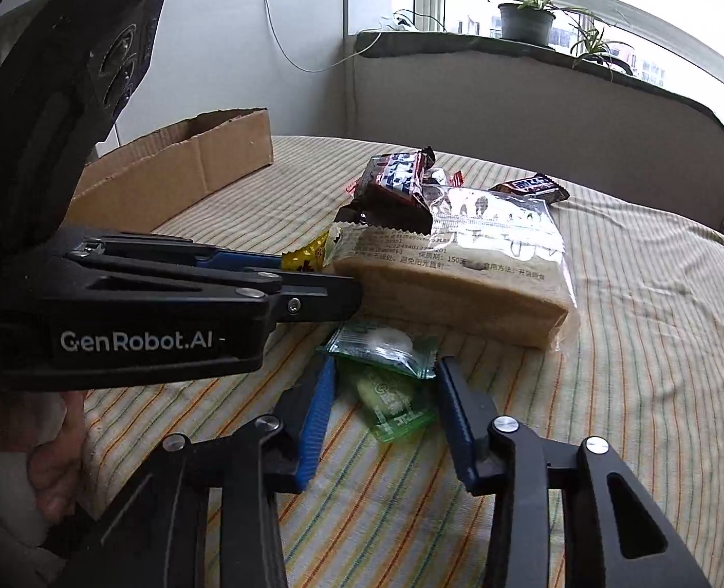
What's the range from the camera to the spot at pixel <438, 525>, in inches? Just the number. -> 3.1
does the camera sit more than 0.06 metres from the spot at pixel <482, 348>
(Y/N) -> Y.
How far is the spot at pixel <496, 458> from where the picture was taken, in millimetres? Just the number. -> 67
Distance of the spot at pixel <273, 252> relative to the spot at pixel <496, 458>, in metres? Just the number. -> 0.165
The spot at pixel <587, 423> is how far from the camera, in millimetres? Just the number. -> 96
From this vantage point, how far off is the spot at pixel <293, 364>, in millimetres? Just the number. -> 130
